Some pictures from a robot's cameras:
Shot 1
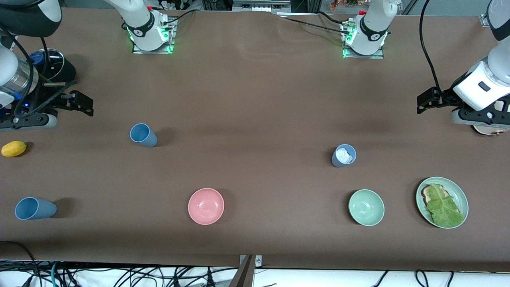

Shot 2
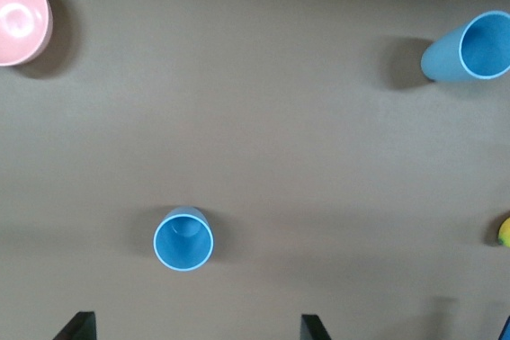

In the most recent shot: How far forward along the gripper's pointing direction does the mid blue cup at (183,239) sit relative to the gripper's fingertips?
Roughly 15.0 inches

